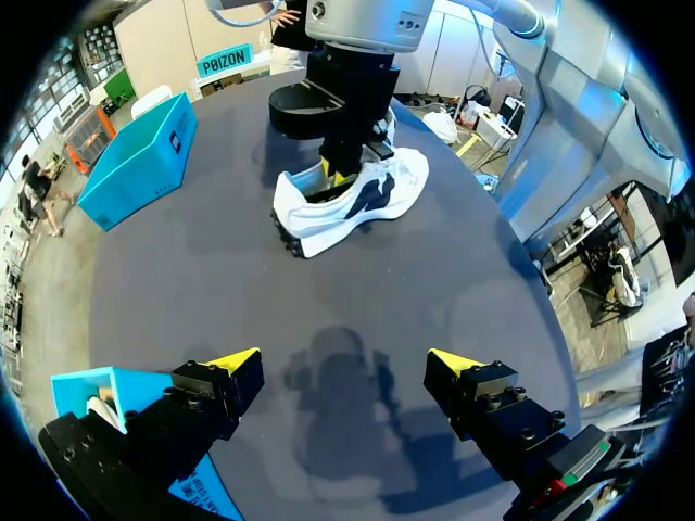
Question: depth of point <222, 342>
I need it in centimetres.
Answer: 27.8

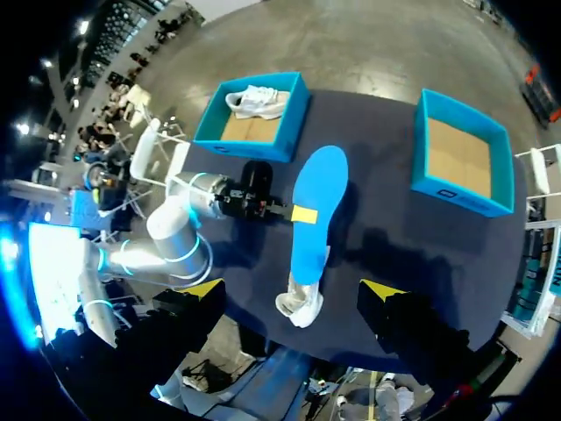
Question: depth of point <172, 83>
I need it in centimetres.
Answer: 250.3

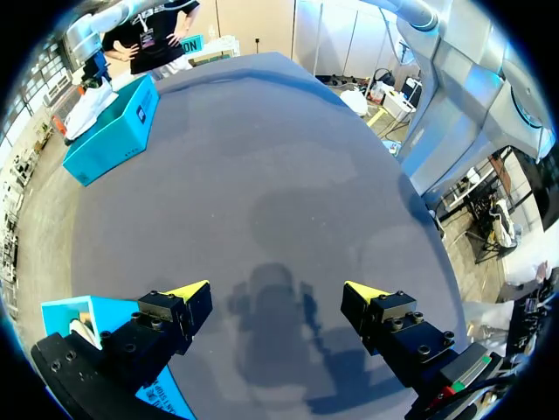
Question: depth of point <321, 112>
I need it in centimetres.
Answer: 47.3

